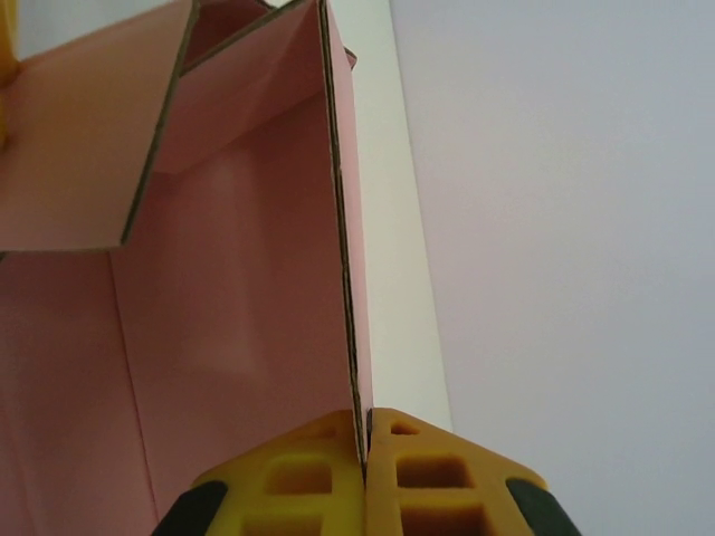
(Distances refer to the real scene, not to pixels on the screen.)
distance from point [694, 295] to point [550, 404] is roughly 19.7 cm
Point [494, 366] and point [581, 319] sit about 11.7 cm from each other.
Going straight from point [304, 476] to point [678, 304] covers 48.7 cm.
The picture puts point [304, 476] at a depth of 7.2 cm.
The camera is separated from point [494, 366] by 53.3 cm.
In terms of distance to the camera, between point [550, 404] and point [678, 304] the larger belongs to point [550, 404].
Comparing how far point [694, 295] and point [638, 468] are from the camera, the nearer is point [694, 295].
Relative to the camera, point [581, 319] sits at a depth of 47.2 cm.
